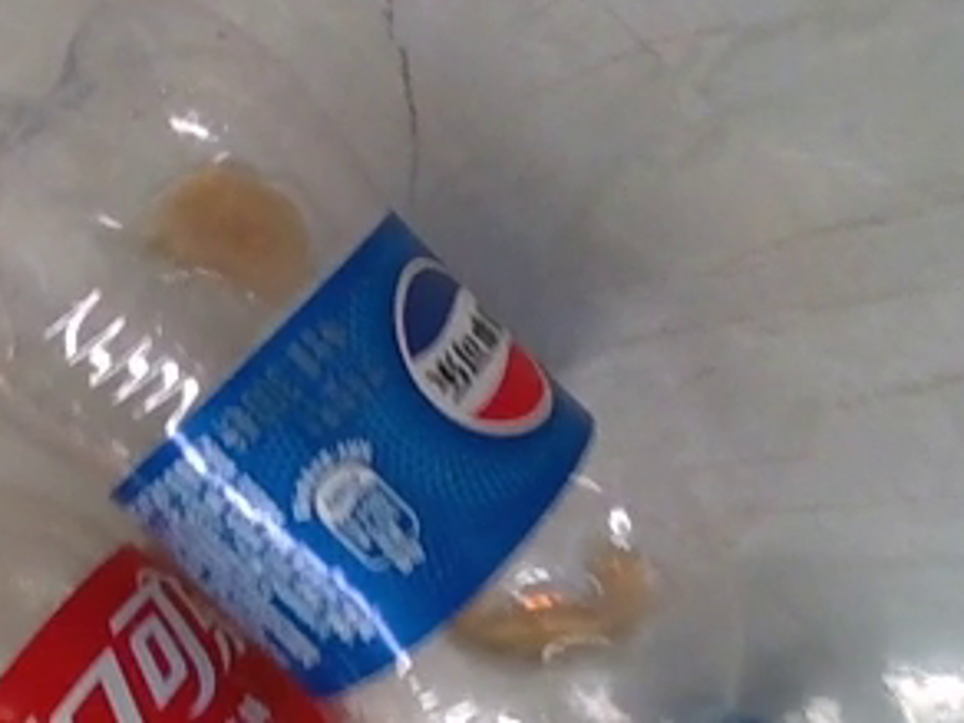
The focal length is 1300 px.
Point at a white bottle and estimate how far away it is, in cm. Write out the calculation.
Pixel: (212, 292)
Edges: (258, 637), (534, 362)
Size in the image = sqrt((534 - 258)^2 + (637 - 362)^2) = 390 px
Real size ≈ 5.2 cm
Depth = focal length * real size / size in the image = 1300 * 5.2 / 390 = 17.3 cm
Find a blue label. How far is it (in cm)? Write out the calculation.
Pixel: (387, 447)
Edges: (225, 610), (507, 332)
Size in the image = sqrt((507 - 225)^2 + (610 - 332)^2) = 396 px
Real size ≈ 5.3 cm
Depth = focal length * real size / size in the image = 1300 * 5.3 / 396 = 17.4 cm
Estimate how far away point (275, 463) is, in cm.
16.1
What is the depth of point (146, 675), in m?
0.19
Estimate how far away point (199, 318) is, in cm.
16.7
